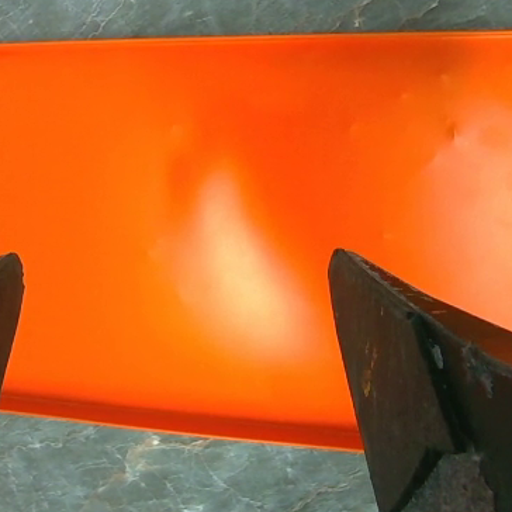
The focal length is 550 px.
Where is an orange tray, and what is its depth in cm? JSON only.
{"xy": [175, 184], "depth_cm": 28.1}
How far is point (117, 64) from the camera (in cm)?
27.5
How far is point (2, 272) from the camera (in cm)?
13.1
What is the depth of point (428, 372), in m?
0.090
